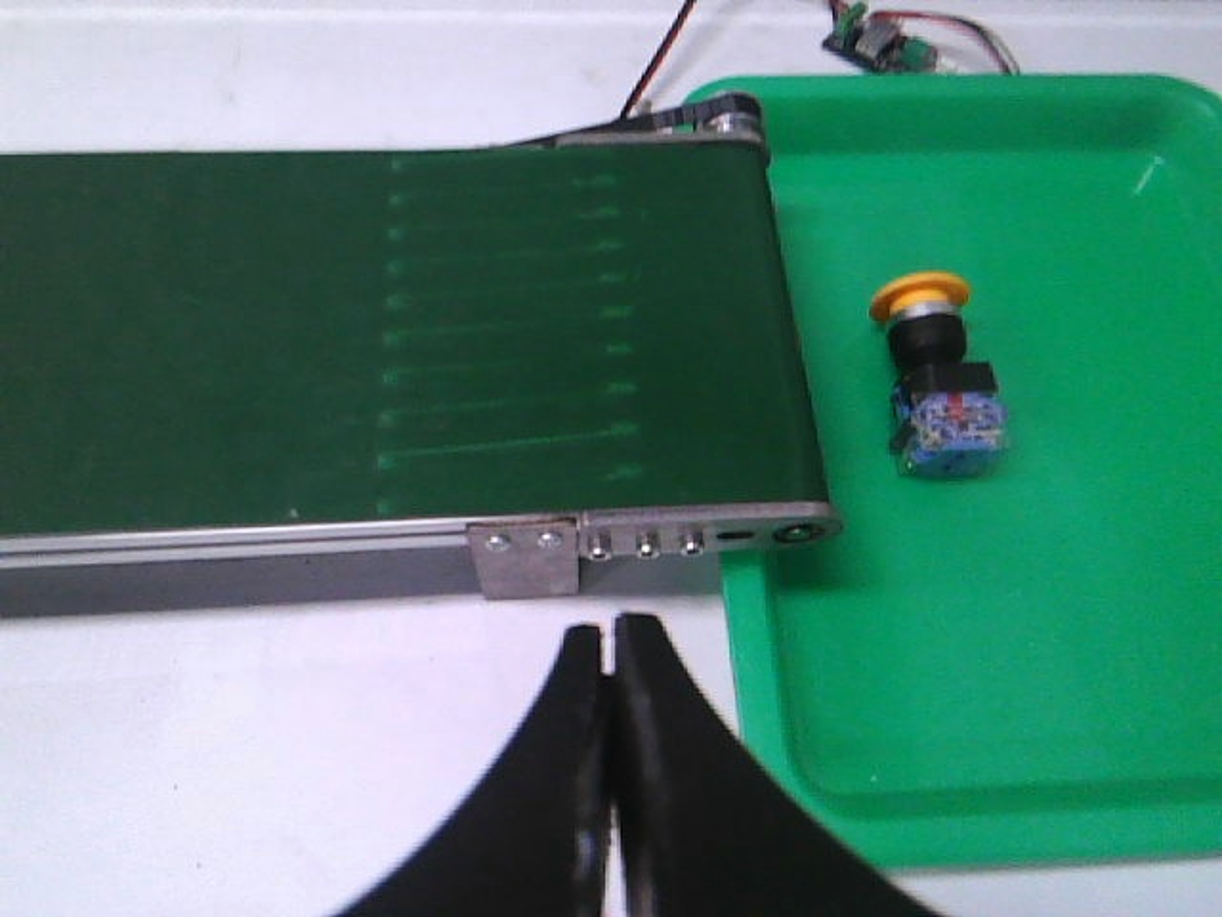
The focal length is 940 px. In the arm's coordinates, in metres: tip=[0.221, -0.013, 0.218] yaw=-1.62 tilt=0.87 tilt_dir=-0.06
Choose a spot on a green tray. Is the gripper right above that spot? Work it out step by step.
Green tray: pixel (1072, 633)
Going straight down, the gripper lands at: (625, 861)
Gap right in the picture ≈ 0.160 m
Gap up in the picture ≈ 0.072 m
Picture right, in the arm's axes = (cos(yaw), sin(yaw)) = (cos(-1.62), sin(-1.62)) = (-0.049, -0.999)
Picture up, in the arm's axes = (-sin(yaw), cos(yaw)) = (0.999, -0.049)
Move = gap right * picture right + gap up * picture up = 0.160 * (-0.049, -0.999) + 0.072 * (0.999, -0.049) = (0.064, -0.163) m
Target = tip + move = (0.221, -0.013) + (0.064, -0.163) = (0.285, -0.176) m
Distance to move = sqrt(0.064^2 + (-0.163)^2) = 0.175 m
Lined up (within 0.02 m)? 0.175 >= 0.02, so no
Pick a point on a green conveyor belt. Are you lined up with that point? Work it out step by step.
Green conveyor belt: pixel (382, 342)
Going straight down, the gripper lands at: (625, 861)
Gap right in the picture ≈ -0.075 m
Gap up in the picture ≈ 0.147 m
Picture right, in the arm's axes = (cos(yaw), sin(yaw)) = (cos(-1.62), sin(-1.62)) = (-0.049, -0.999)
Picture up, in the arm's axes = (-sin(yaw), cos(yaw)) = (0.999, -0.049)
Move = gap right * picture right + gap up * picture up = -0.075 * (-0.049, -0.999) + 0.147 * (0.999, -0.049) = (0.151, 0.068) m
Target = tip + move = (0.221, -0.013) + (0.151, 0.068) = (0.372, 0.055) m
Distance to move = sqrt(0.151^2 + 0.068^2) = 0.166 m
Lined up (within 0.02 m)? 0.166 >= 0.02, so no
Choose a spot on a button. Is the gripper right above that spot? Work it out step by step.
Button: pixel (934, 373)
Going straight down, the gripper lands at: (625, 861)
Gap right in the picture ≈ 0.118 m
Gap up in the picture ≈ 0.161 m
Picture right, in the arm's axes = (cos(yaw), sin(yaw)) = (cos(-1.62), sin(-1.62)) = (-0.049, -0.999)
Picture up, in the arm's axes = (-sin(yaw), cos(yaw)) = (0.999, -0.049)
Move = gap right * picture right + gap up * picture up = 0.118 * (-0.049, -0.999) + 0.161 * (0.999, -0.049) = (0.155, -0.126) m
Target = tip + move = (0.221, -0.013) + (0.155, -0.126) = (0.376, -0.139) m
Distance to move = sqrt(0.155^2 + (-0.126)^2) = 0.200 m
Lined up (within 0.02 m)? 0.200 >= 0.02, so no
